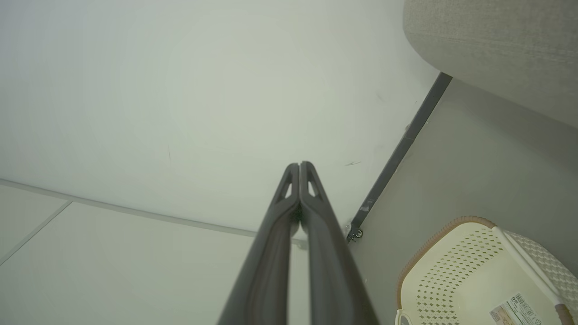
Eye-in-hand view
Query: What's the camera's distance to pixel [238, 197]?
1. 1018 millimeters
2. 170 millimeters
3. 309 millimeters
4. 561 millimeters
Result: 1. 1018 millimeters
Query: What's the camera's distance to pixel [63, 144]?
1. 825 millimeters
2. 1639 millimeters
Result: 1. 825 millimeters
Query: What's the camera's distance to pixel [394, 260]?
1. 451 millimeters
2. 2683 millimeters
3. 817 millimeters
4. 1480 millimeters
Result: 3. 817 millimeters
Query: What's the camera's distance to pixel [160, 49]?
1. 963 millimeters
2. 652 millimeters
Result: 2. 652 millimeters
